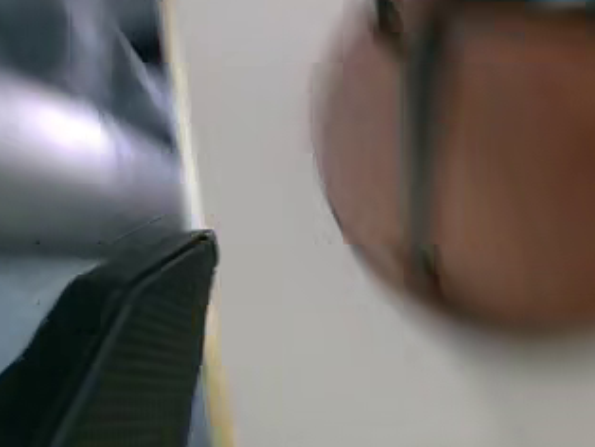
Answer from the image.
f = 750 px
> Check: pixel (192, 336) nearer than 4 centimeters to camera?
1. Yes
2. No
2
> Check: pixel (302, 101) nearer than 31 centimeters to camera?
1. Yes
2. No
1
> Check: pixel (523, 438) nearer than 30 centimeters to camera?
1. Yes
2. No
1
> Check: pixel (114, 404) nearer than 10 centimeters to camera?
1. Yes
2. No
1
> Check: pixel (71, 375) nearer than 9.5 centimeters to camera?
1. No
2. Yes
2
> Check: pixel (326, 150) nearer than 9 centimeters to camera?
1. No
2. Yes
1
